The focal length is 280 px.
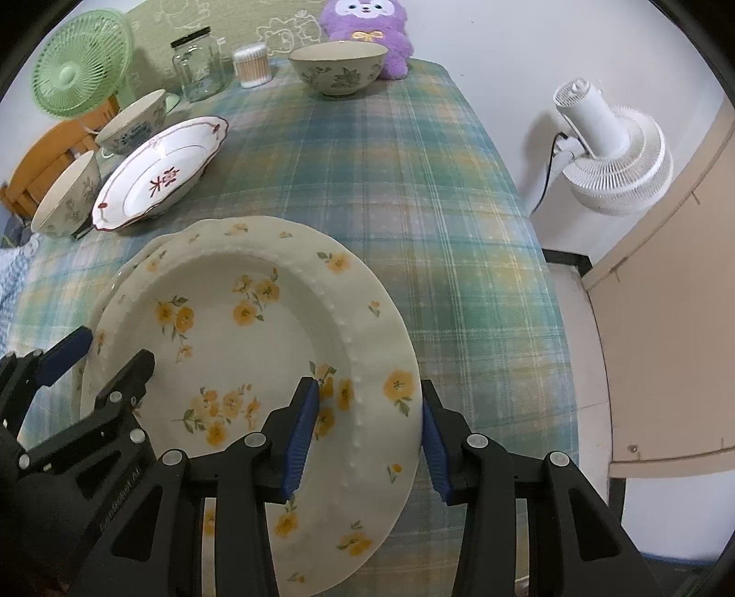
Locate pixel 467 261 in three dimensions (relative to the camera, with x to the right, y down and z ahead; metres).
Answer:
(0.071, -0.037, 0.186)

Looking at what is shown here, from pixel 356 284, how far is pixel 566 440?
0.165 metres

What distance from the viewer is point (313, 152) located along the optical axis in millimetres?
233

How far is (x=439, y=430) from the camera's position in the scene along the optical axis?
0.082m

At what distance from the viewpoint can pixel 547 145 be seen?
0.522 metres

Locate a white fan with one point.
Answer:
(612,152)

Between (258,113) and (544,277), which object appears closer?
(544,277)

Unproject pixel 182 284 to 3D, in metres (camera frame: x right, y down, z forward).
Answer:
(-0.106, -0.017, 0.139)

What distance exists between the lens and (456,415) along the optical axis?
3.53 inches

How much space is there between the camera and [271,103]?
0.287 meters

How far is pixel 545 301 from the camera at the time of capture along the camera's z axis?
6.88 inches

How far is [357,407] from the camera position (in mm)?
102

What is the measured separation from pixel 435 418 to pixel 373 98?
1.198 ft

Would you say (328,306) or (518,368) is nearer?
(328,306)

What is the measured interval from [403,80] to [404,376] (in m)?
0.436

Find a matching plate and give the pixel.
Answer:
(135, 264)

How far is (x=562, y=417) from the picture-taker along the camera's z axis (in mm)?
143

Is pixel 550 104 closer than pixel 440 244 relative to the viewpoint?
No

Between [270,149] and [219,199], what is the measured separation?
0.077 meters
